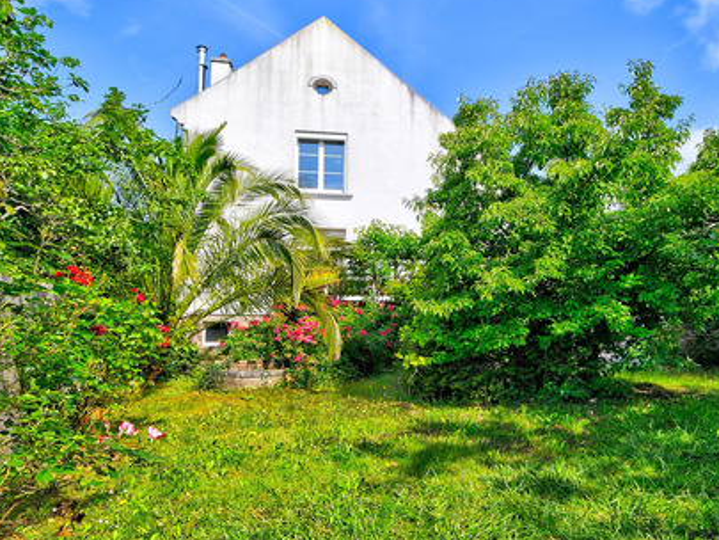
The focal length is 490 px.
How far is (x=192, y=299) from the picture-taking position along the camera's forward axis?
792cm

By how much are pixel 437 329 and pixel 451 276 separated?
685mm

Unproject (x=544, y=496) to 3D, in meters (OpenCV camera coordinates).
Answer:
(1.21, 1.48, 2.98)

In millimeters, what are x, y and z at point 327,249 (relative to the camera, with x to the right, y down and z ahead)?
(-428, -308, 8192)

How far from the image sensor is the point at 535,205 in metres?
5.26

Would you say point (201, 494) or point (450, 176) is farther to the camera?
point (450, 176)

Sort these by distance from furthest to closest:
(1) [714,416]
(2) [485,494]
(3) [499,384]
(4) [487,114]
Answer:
(4) [487,114] > (3) [499,384] > (1) [714,416] > (2) [485,494]

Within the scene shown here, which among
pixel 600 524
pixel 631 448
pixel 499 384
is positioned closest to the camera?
pixel 600 524

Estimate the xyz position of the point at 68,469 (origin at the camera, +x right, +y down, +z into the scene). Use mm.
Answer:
(-1051, 749, 1991)

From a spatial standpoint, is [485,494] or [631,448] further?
[631,448]

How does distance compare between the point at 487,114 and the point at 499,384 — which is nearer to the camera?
the point at 499,384

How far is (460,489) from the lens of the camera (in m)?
3.18

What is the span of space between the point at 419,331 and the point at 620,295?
244cm

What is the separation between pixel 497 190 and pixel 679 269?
7.51ft

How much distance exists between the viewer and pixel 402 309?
25.5ft

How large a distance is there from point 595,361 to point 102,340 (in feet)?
17.1

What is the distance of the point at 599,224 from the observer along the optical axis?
513 centimetres

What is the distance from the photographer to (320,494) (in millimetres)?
3307

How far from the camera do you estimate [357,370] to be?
8739 mm

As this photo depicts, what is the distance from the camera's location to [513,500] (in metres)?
2.94

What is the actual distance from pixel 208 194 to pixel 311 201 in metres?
2.43

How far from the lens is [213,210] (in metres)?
8.08

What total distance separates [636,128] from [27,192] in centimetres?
572
